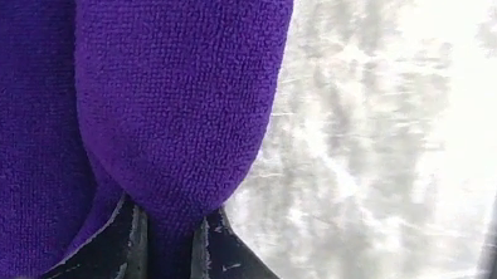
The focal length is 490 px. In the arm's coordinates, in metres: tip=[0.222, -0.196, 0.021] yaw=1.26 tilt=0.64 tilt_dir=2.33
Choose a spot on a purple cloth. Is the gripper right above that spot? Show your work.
Purple cloth: pixel (44, 24)
Going straight down, the gripper lands at: (168, 181)
Offset right in the image ≈ -0.035 m
Offset up in the image ≈ 0.052 m
Image right, in the arm's axes = (cos(yaw), sin(yaw)) = (cos(1.26), sin(1.26)) = (0.306, 0.952)
Image up, in the arm's axes = (-sin(yaw), cos(yaw)) = (-0.952, 0.306)
Move = offset right × image right + offset up × image up = -0.035 × (0.306, 0.952) + 0.052 × (-0.952, 0.306) = (-0.060, -0.017) m
Target = tip + move = (0.222, -0.196) + (-0.060, -0.017) = (0.162, -0.213) m
Distance to move = √((-0.060)² + (-0.017)²) = 0.062 m
Lined up (within 0.02 m)? 0.062 ≥ 0.02, so no
